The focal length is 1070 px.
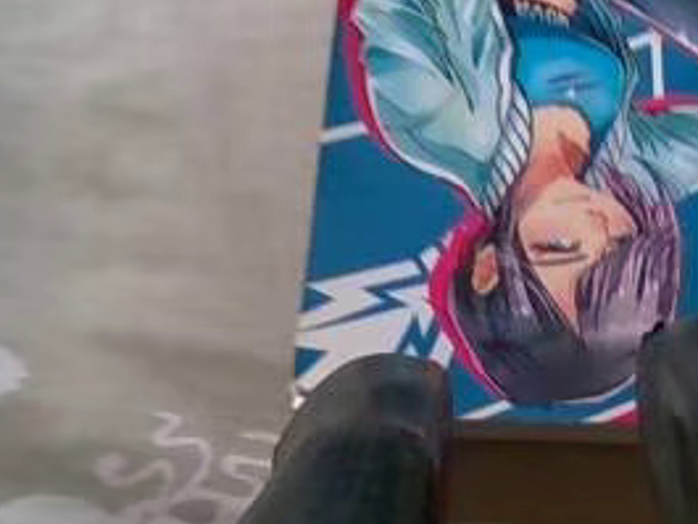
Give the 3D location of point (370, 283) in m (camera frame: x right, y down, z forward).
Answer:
(0.005, 0.005, 0.226)

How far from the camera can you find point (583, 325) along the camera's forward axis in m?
0.215

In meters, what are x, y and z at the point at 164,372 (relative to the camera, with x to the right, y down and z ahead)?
(-0.041, 0.025, 0.246)

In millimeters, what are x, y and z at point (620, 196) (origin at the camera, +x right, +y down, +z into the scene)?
(58, -14, 224)

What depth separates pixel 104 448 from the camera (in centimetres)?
24.2

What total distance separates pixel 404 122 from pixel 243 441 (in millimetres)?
79

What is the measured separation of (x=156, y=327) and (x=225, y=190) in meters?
0.037

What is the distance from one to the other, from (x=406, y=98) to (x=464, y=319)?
0.054 metres

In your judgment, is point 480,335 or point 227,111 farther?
point 227,111

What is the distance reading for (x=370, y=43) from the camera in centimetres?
24.8

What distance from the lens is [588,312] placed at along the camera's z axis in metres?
0.216

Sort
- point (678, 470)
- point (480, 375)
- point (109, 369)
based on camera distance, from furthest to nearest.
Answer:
point (109, 369) > point (480, 375) > point (678, 470)

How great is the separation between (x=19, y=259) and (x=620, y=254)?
0.141m

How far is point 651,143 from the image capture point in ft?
0.747

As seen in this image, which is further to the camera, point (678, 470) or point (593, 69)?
point (593, 69)

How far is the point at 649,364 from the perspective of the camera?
9.8 cm

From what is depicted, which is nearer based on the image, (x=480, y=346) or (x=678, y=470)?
(x=678, y=470)

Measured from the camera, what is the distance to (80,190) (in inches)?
10.55

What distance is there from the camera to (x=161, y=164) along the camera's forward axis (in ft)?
0.876

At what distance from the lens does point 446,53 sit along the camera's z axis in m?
0.245

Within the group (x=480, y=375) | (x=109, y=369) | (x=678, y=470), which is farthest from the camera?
(x=109, y=369)

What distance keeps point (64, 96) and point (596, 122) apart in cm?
13.4

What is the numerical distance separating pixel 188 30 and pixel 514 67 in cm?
8.9
